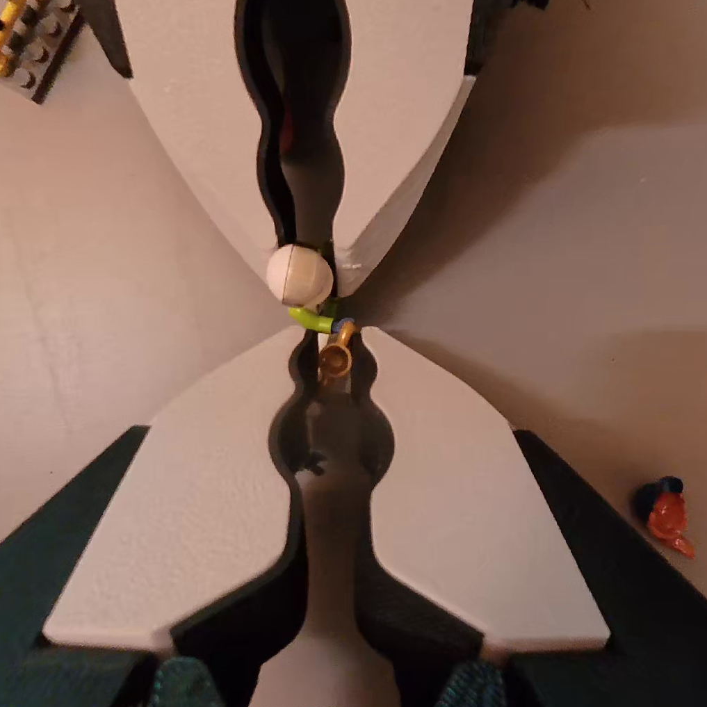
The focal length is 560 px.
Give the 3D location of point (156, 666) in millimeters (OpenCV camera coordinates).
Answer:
(-21, 34, 59)

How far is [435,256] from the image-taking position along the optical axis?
0.161 m

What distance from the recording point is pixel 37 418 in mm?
157

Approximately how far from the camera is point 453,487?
83 millimetres

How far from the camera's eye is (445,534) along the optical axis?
0.075 meters

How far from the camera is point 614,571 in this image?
71mm

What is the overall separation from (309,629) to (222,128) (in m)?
0.131

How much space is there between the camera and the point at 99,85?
0.162 metres

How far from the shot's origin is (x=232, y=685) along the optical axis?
2.79 inches

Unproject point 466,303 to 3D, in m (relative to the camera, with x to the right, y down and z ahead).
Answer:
(0.032, -0.013, 0.160)

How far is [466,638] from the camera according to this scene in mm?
63

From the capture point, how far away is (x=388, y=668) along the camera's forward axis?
155 mm

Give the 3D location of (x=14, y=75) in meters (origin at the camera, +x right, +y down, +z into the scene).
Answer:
(-0.094, -0.076, 0.156)
